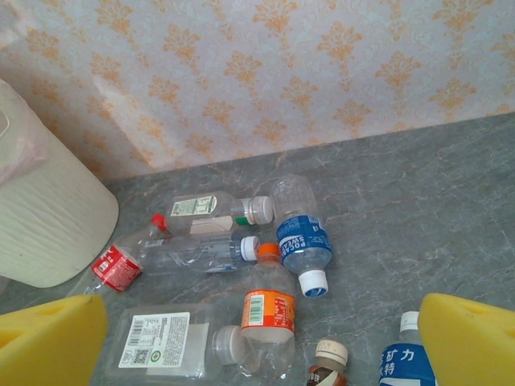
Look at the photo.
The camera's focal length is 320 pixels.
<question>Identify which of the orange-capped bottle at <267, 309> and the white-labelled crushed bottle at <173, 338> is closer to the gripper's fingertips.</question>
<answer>the orange-capped bottle</answer>
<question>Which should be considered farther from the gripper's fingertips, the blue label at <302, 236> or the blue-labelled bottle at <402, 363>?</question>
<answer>the blue label</answer>
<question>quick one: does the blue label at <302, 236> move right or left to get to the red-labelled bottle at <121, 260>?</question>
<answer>left</answer>
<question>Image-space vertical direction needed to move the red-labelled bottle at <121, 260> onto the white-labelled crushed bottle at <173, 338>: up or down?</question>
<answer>down</answer>
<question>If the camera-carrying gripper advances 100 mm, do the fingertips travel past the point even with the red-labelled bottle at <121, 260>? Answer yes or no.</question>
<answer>no</answer>
